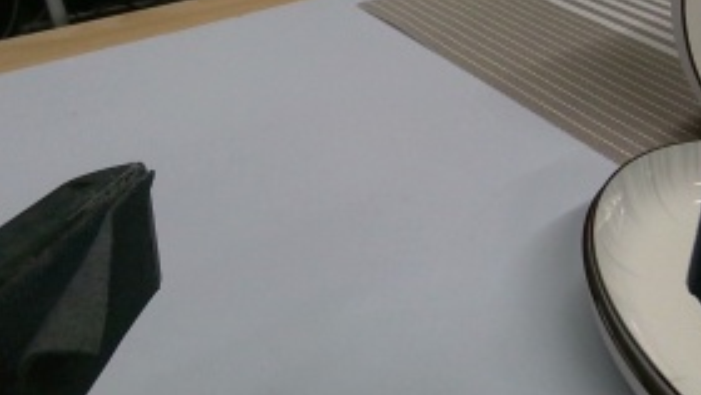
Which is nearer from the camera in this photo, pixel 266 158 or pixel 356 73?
pixel 266 158

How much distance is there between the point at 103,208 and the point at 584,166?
0.28 meters

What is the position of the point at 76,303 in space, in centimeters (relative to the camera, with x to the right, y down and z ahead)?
(-3.4, 1.3, 7.0)

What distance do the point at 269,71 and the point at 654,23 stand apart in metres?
0.32

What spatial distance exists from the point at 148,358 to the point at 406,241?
119 millimetres

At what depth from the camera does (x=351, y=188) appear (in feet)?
0.93

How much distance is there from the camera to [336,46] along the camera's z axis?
396 millimetres

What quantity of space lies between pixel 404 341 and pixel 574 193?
0.431ft

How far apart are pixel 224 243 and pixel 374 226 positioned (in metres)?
0.07

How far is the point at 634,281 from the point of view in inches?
8.91

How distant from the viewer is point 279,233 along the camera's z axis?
0.26 metres

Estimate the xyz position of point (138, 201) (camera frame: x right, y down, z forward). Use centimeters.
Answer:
(-3.2, 0.0, 8.5)

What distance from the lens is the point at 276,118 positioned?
1.074 ft

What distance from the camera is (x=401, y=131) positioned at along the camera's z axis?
321 mm

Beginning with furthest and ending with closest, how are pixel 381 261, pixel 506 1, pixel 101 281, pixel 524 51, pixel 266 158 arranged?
pixel 506 1 > pixel 524 51 > pixel 266 158 > pixel 381 261 > pixel 101 281

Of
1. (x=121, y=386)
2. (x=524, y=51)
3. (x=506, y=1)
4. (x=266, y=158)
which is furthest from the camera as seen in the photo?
(x=506, y=1)

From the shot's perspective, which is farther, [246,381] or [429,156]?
[429,156]

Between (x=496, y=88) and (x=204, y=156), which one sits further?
(x=496, y=88)

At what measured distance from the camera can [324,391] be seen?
20.2 centimetres

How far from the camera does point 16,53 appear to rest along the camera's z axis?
40.1 cm

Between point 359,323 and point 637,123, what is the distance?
22.8cm

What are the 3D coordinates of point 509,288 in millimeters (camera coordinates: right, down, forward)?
(69, 39, 237)

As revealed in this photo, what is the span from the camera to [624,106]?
0.34 m
